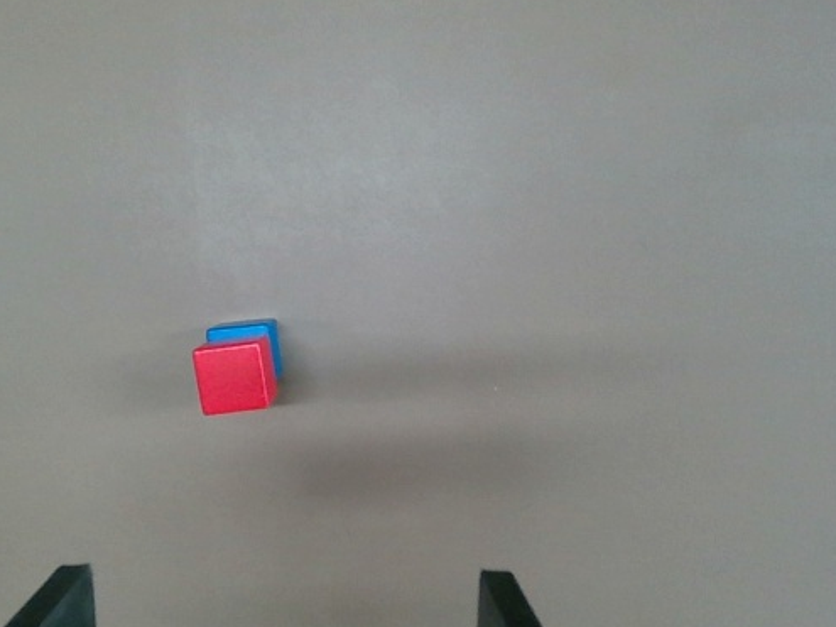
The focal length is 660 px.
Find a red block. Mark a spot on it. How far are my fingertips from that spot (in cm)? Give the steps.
Where the fingertips would meet: at (292, 583), depth ≈ 16.4 cm
Red block: at (235, 369), depth ≈ 46.4 cm
Forward = object depth - fingertip depth = 46.4 - 16.4 = 30.0 cm
Right of the fingertips ≈ -6.0 cm
Down from the fingertips ≈ -4.3 cm
Distance = √(forward² + right² + down²) = √(30.0² + (-6.0)² + (-4.3)²) = 30.9 cm
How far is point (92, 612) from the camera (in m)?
0.16
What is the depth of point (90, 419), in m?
0.57
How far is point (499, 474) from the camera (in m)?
0.56
